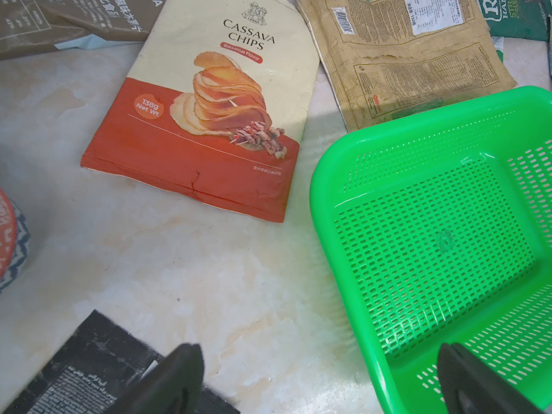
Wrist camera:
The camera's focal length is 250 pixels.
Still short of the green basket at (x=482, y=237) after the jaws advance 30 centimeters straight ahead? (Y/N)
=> N.
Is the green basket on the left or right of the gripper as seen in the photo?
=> Right.
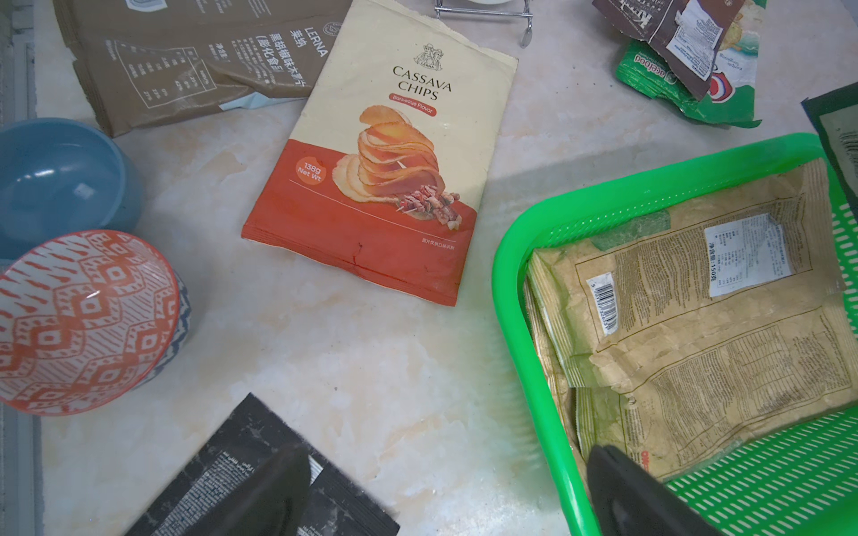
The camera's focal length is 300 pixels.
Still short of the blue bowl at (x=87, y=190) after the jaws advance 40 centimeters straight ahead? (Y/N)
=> N.
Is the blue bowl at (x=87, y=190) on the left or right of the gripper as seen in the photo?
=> Left.
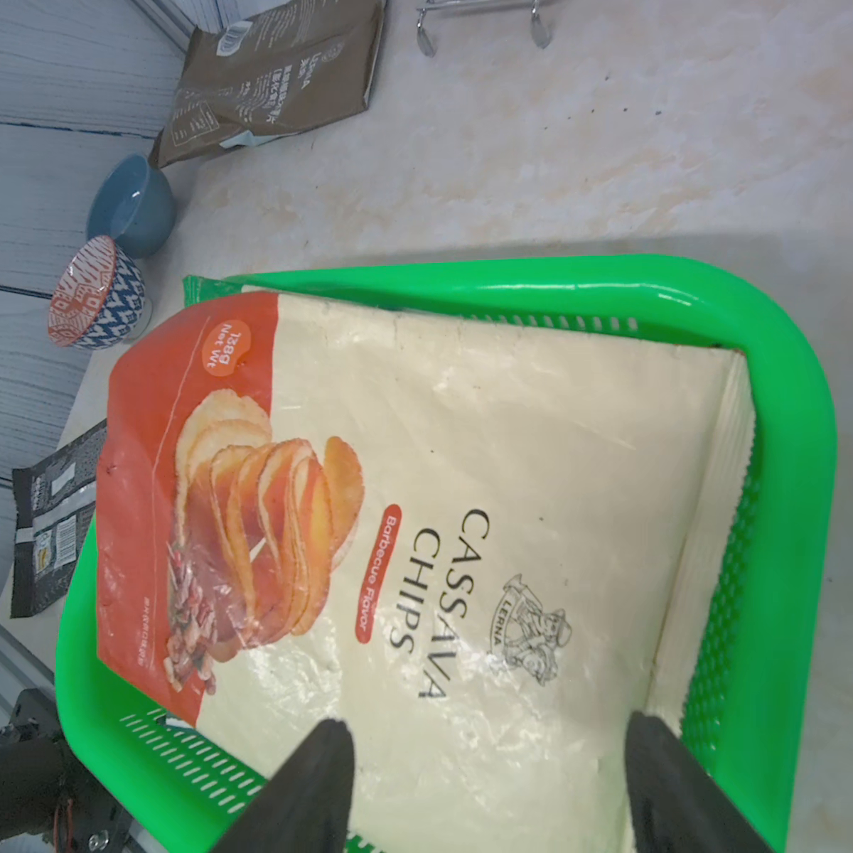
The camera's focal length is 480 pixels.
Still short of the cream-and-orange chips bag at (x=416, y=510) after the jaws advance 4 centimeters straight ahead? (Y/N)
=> Y.
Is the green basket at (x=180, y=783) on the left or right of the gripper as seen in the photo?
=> Left.
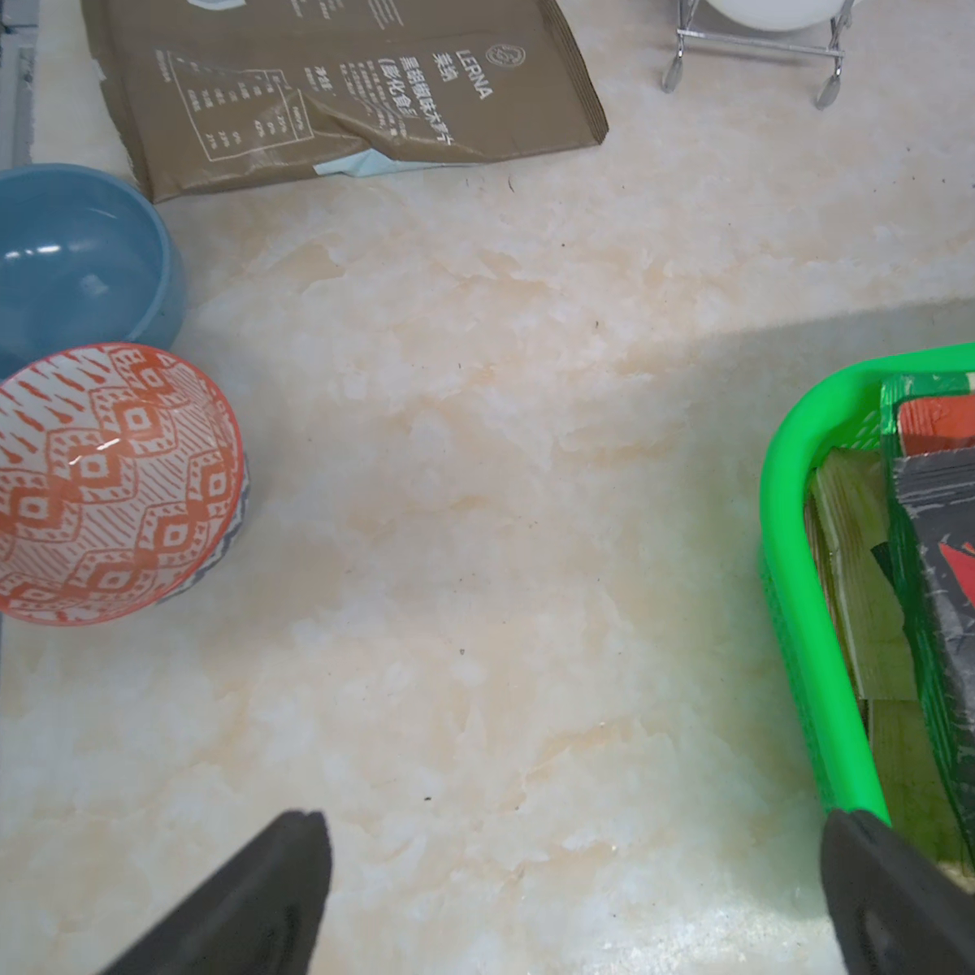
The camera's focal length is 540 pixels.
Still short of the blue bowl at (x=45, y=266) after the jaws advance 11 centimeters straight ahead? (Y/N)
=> Y.
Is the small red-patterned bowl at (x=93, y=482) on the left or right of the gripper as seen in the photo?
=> Left.
